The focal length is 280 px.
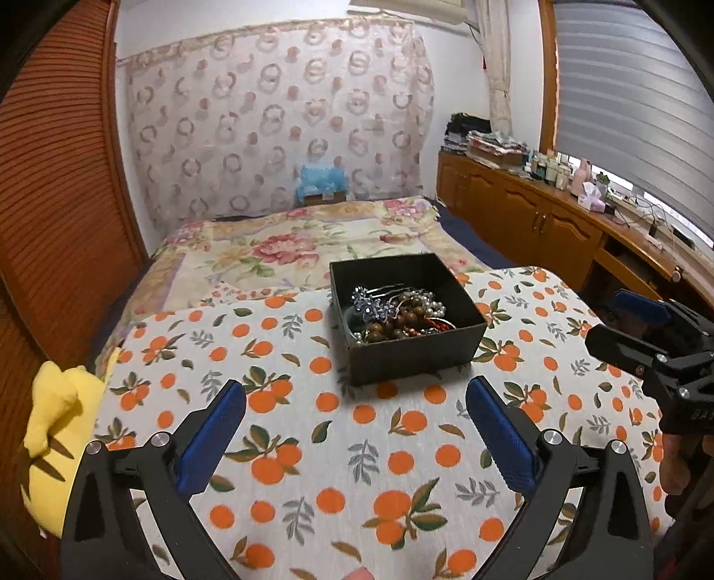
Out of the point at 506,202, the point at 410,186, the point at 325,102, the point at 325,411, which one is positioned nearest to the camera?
the point at 325,411

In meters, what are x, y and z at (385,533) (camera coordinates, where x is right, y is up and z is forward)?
(0.020, -0.162, 0.142)

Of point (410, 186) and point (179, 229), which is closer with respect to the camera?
point (179, 229)

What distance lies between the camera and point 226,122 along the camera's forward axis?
1446mm

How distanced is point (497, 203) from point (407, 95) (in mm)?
1058

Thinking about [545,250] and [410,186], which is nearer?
[545,250]

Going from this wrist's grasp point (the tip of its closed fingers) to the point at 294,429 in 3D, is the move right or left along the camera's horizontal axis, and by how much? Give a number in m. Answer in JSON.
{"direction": "left", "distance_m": 0.052}

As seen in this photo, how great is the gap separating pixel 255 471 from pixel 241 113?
80.81 inches

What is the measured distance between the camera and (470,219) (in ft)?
6.025

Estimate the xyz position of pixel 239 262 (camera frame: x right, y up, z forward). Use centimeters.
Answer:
(-45.1, 15.8, 98.2)

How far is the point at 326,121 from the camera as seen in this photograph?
1.659 meters

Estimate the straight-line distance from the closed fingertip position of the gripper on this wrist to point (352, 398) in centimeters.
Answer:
11.6

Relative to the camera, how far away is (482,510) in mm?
148

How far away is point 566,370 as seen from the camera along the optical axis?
0.797 feet

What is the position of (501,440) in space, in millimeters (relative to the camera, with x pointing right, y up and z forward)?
(48, -45, 74)

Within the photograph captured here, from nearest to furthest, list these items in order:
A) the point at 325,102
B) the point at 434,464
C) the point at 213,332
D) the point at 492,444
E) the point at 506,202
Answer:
the point at 492,444, the point at 434,464, the point at 213,332, the point at 506,202, the point at 325,102

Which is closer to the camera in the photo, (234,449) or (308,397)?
(234,449)

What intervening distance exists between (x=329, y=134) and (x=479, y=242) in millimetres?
1363

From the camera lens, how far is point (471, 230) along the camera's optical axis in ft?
3.967

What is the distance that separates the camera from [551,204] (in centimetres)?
110.4

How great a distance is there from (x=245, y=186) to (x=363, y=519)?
208.6 cm

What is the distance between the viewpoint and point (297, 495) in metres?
0.165

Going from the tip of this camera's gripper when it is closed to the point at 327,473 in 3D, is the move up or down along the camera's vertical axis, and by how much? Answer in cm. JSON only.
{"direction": "down", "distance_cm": 9.5}

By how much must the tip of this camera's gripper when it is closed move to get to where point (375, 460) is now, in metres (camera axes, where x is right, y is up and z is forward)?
(0.015, -0.088, 0.059)

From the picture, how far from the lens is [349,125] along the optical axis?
1.710 meters

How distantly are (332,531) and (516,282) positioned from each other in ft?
1.306

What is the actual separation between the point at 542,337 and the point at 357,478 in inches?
10.61
